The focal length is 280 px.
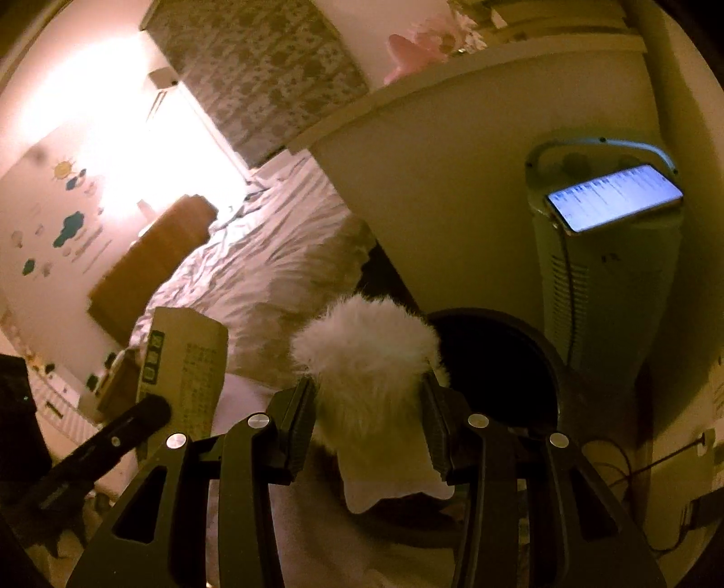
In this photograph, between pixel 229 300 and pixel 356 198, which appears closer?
pixel 356 198

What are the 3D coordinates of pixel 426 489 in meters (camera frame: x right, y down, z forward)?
(0.030, 0.089, 0.110)

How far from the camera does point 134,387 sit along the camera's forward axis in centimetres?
148.1

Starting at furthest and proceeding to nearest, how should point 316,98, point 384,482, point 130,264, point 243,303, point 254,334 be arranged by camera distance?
point 130,264 > point 316,98 > point 243,303 > point 254,334 > point 384,482

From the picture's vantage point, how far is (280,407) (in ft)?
0.29

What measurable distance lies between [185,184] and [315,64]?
185.6cm

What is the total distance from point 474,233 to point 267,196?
186.6 centimetres

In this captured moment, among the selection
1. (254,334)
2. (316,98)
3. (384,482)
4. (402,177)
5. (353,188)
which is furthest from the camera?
(316,98)

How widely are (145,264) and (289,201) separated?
1540 mm

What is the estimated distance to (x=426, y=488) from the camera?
0.360 feet

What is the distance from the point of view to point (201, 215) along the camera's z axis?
2.33 m

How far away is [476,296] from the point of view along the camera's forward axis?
0.55m

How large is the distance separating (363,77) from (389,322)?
1.63 metres

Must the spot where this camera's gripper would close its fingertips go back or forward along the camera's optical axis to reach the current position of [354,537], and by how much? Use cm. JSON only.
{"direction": "forward", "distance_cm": 6.4}

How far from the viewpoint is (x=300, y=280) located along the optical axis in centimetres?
72.3

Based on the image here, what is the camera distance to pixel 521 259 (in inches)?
17.11

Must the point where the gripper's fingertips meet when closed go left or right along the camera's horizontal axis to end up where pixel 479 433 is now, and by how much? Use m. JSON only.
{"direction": "right", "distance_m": 0.031}

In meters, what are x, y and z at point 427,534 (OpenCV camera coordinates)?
(0.054, 0.197, 0.172)

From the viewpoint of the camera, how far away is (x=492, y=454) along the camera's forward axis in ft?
0.20

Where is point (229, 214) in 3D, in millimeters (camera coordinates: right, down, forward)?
(-1209, -791, 2223)

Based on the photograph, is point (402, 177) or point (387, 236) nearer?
point (402, 177)

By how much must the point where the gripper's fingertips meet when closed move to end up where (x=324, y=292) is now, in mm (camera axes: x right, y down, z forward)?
(-107, -62, 619)

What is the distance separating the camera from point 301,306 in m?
0.69

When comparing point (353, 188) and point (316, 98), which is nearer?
point (353, 188)

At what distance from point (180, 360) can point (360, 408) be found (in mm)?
107

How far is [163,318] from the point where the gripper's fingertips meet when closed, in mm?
119

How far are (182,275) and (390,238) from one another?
205.5cm
